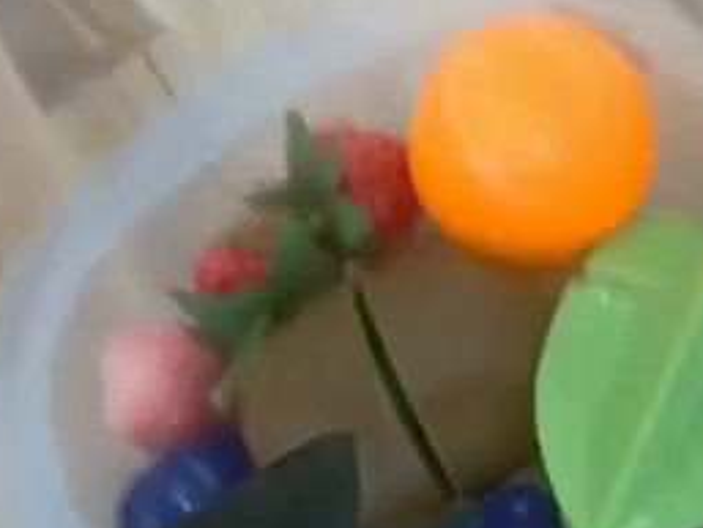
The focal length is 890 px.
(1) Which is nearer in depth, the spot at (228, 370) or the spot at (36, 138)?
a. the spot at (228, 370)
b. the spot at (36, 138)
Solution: a
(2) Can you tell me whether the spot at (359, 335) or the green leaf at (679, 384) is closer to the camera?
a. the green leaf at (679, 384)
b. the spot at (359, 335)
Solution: a
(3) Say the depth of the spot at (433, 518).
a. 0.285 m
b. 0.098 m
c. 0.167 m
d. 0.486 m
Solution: c
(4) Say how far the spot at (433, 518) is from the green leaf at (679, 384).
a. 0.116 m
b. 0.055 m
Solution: b
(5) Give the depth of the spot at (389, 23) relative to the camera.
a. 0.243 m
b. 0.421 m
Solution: a
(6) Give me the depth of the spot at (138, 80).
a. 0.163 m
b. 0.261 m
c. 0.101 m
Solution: b
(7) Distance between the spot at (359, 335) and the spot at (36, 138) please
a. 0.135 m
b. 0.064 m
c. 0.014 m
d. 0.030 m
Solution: a
